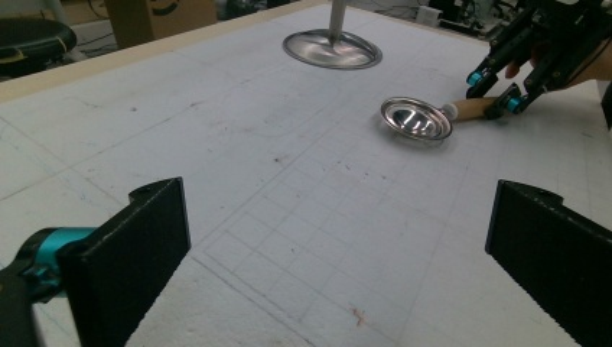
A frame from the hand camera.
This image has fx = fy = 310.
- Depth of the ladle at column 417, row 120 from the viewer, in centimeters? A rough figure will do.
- 32cm.
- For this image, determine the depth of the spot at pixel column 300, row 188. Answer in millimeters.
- 238mm.
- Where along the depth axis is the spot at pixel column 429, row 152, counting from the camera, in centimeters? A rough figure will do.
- 29cm.
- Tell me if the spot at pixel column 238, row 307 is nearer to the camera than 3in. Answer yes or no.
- No.
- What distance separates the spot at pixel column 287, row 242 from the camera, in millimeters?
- 200mm.
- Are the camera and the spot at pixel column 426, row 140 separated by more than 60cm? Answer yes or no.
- No.
